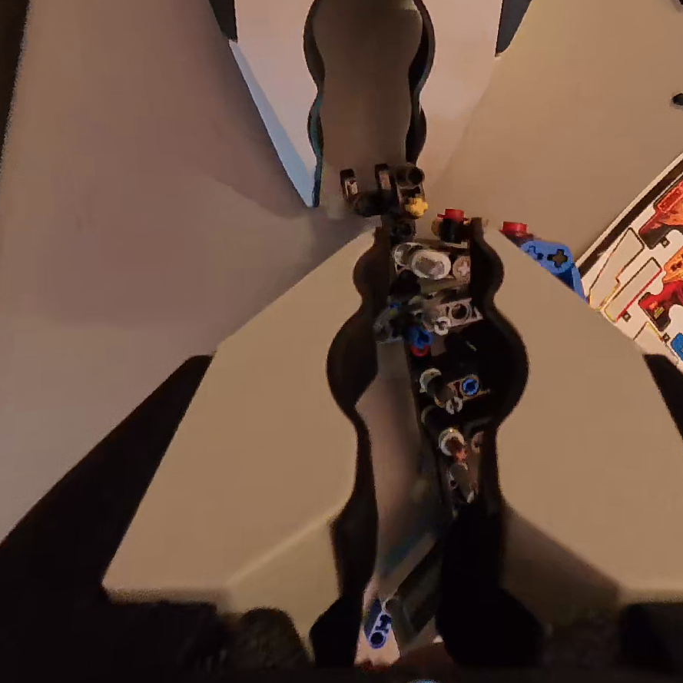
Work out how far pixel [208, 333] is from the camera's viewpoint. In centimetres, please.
22.5
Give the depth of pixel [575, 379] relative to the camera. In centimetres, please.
8.6
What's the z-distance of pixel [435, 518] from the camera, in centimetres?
24.2
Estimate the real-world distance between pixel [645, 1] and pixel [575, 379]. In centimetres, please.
22.7
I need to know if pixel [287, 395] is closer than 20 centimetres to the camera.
yes
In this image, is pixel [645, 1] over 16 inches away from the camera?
no
